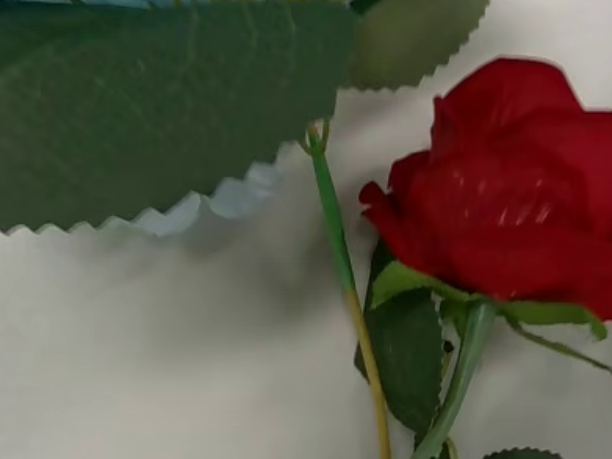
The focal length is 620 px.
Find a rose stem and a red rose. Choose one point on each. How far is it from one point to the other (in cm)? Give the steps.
Rose stem: pixel (316, 149), depth ~ 20.1 cm
Red rose: pixel (512, 180), depth ~ 15.5 cm
Difference in the image plane ~ 5.1 cm
Depth difference = 20.1 - 15.5 = 4.6 cm
Straight-line distance = sqrt(difference in the image plane**2 + depth difference**2) = sqrt(5.1**2 + 4.6**2) = 6.9 cm
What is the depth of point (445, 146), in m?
0.169
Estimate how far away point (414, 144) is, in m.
0.217
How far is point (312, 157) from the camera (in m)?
0.202
